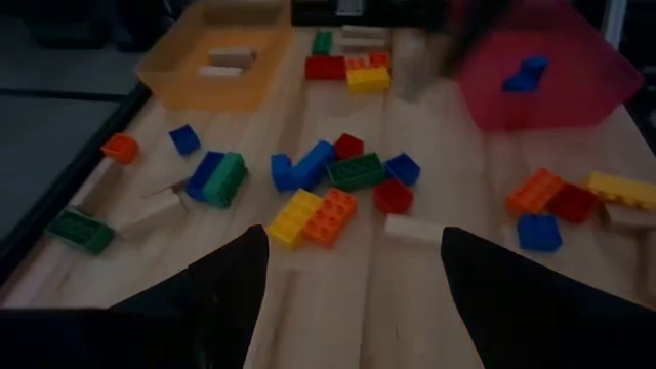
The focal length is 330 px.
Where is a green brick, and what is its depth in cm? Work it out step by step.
Pixel: (356, 173)
Endpoints: (330, 180), (383, 166)
Size in the image = sqrt((383 - 330)**2 + (180 - 166)**2) = 55 px
Physical size ~ 6.5 cm
Depth = focal length * physical size / size in the image = 330 * 6.5 / 55 = 39.0 cm
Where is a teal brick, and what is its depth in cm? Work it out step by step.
Pixel: (76, 229)
Endpoints: (73, 246), (87, 217)
Size in the image = sqrt((87 - 73)**2 + (246 - 217)**2) = 32 px
Physical size ~ 3.4 cm
Depth = focal length * physical size / size in the image = 330 * 3.4 / 32 = 35.1 cm
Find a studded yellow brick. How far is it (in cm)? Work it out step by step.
Pixel: (290, 220)
Endpoints: (278, 242), (307, 192)
Size in the image = sqrt((307 - 278)**2 + (242 - 192)**2) = 58 px
Physical size ~ 6.7 cm
Depth = focal length * physical size / size in the image = 330 * 6.7 / 58 = 38.1 cm
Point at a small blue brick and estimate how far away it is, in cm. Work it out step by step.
Pixel: (538, 232)
Endpoints: (540, 215), (540, 250)
Size in the image = 250 - 215 = 35 px
Physical size ~ 3.6 cm
Depth = focal length * physical size / size in the image = 330 * 3.6 / 35 = 33.9 cm
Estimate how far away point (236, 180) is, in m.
0.407
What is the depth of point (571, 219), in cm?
35.0
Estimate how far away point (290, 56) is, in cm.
59.8
